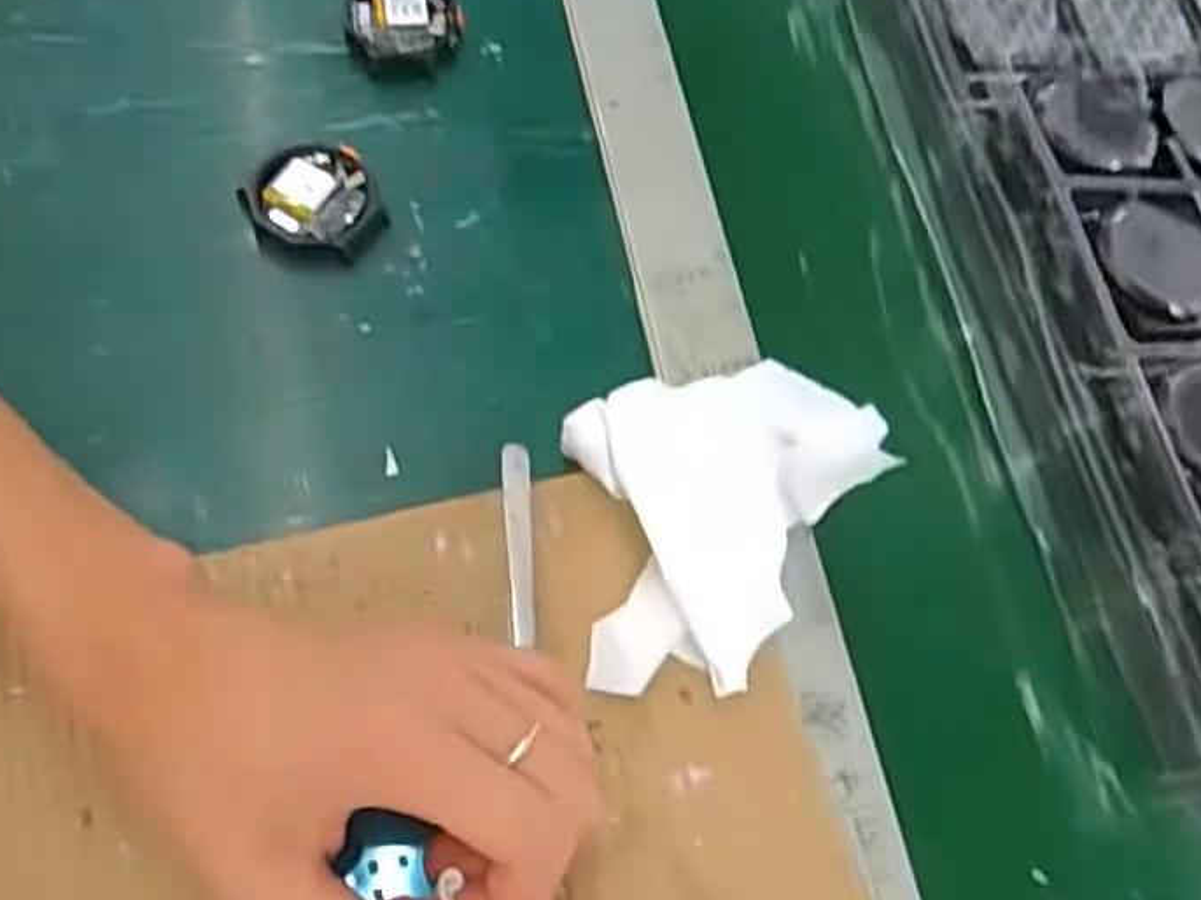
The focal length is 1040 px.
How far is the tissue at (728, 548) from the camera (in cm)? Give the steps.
Endpoints: (568, 458), (898, 458)
Actual span ~ 10.6 cm
Span in pixels = 898 - 568 = 330 px
Distance = focal length * actual span / span in pixels = 1040 * 10.6 / 330 = 33.4 cm
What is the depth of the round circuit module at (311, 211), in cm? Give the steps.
Endpoints: (239, 203), (384, 204)
Actual span ~ 5.7 cm
Span in pixels = sqrt((384 - 239)**2 + (204 - 203)**2) = 145 px
Distance = focal length * actual span / span in pixels = 1040 * 5.7 / 145 = 40.9 cm
